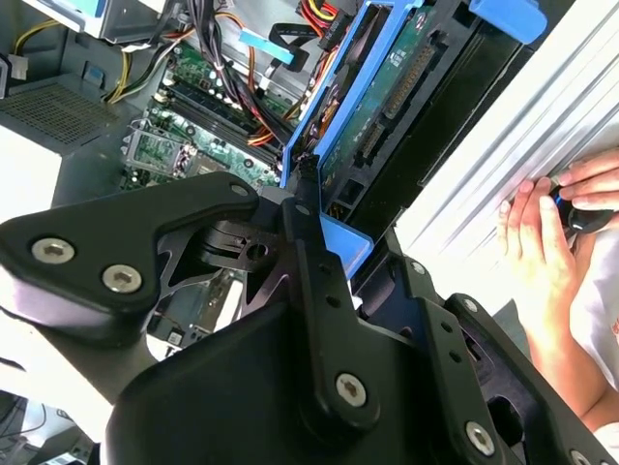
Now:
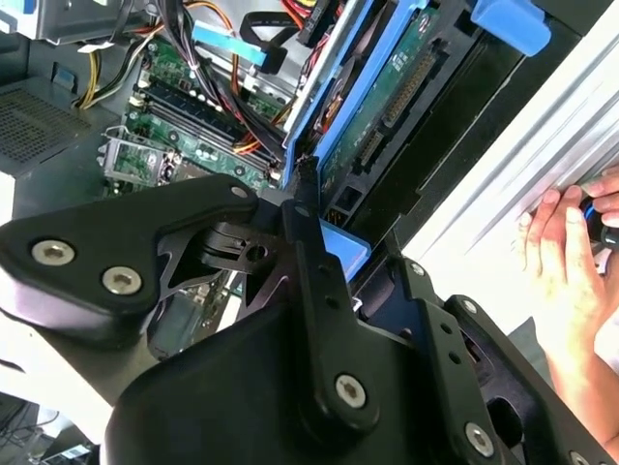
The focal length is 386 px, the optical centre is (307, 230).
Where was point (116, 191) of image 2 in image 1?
[134, 179]
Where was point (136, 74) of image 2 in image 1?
[161, 73]
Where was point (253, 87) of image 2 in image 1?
[266, 89]
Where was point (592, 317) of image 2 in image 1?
[567, 292]
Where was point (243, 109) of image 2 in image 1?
[259, 105]
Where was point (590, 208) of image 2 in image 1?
[558, 197]
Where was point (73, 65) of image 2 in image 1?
[104, 64]
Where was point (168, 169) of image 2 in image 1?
[184, 159]
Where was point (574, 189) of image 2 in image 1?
[544, 180]
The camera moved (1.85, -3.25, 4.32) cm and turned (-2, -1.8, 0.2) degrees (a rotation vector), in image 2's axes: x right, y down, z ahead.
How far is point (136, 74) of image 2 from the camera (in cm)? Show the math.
Match in image 1: (161, 73)
Lens distortion: small
Corrected for the turn = (161, 73) rotated by (2, 1.8, -0.2) degrees = (172, 59)
Parallax in x = 172 - 136 = 36 px
Pixels from centre = 172 - 307 = -135 px
Depth = (focal length · move right - pixels from centre · move ahead) / parallax = (386 · 1.85 - (-135) · 4.32) / 36 = (714.1 - (-583.2)) / 36 = 1297.3 / 36 = 36.0 cm
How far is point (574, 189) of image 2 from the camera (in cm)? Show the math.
Match in image 1: (544, 180)
Lens distortion: small
Corrected for the turn = (544, 180) rotated by (2, 1.8, -0.2) degrees = (562, 164)
Parallax in y = 164 - 189 = -25 px
Pixels from centre = 164 - 230 = -66 px
Depth = (focal length · move down - pixels from centre · move ahead) / parallax = (386 · (-3.25) - (-66) · 4.32) / (-25) = (-1254.5 - (-285.12)) / (-25) = -969.38 / (-25) = 38.8 cm
